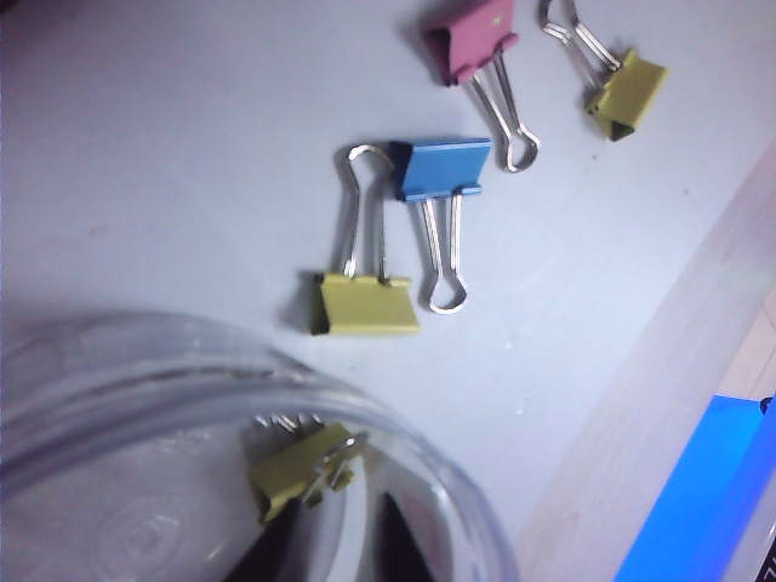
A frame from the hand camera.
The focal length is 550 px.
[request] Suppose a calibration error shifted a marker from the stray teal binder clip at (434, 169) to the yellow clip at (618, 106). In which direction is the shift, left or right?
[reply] Right
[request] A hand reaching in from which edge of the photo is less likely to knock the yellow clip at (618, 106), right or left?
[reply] Left
